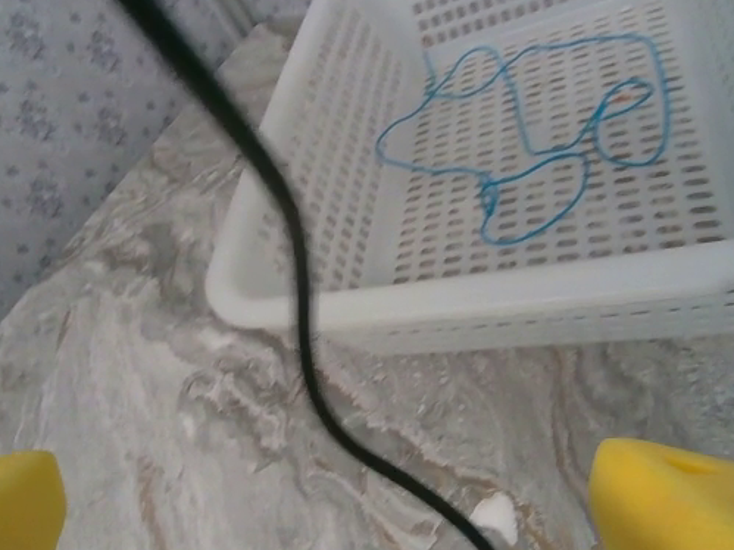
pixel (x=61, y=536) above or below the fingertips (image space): Below.
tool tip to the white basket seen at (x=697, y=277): 128 mm.
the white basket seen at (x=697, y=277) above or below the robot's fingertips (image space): Above.
